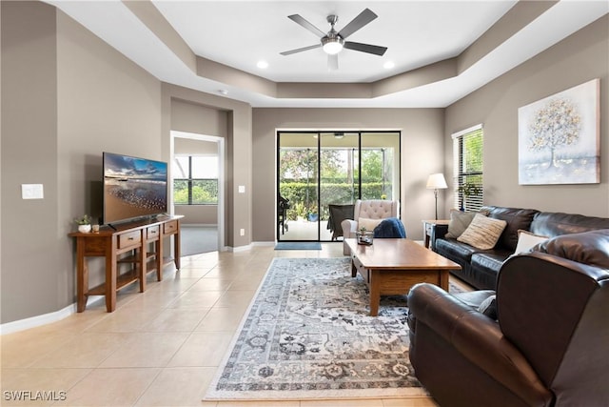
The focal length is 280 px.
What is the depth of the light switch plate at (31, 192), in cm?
250.6
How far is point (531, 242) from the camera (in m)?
2.770
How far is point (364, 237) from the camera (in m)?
3.504
